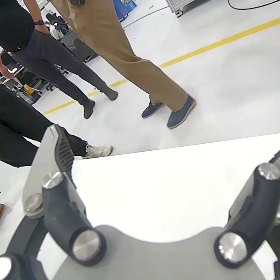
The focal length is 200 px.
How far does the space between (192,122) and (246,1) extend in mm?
1587

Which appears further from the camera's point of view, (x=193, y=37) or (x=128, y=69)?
(x=193, y=37)

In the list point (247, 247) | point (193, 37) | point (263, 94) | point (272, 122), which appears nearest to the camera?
point (247, 247)

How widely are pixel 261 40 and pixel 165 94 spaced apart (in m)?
0.876

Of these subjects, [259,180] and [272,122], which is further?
[272,122]

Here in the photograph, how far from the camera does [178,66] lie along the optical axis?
173.4 cm

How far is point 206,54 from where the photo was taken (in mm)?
1564

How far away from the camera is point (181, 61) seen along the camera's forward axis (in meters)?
1.739

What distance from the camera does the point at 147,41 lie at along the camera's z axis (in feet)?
8.302

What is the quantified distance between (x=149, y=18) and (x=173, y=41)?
142.0 cm

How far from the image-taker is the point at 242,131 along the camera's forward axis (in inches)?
38.09

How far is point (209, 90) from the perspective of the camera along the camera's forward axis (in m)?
1.296

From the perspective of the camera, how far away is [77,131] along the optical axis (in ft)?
7.281

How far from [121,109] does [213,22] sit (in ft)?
4.448

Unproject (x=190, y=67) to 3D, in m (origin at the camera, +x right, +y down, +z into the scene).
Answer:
(0.432, -0.638, 1.605)

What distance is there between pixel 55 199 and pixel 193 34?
88.84 inches

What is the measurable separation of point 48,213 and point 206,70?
1.582 m

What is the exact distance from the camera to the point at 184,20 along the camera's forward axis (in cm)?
225.6

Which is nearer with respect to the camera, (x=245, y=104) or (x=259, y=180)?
(x=259, y=180)

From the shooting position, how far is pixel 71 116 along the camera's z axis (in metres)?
2.591

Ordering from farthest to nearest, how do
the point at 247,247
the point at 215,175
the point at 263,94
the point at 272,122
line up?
the point at 263,94 → the point at 272,122 → the point at 215,175 → the point at 247,247

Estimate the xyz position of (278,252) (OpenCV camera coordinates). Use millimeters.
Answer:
(56, 47, 74)

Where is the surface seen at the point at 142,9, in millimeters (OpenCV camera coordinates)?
(6, -2619, 3585)
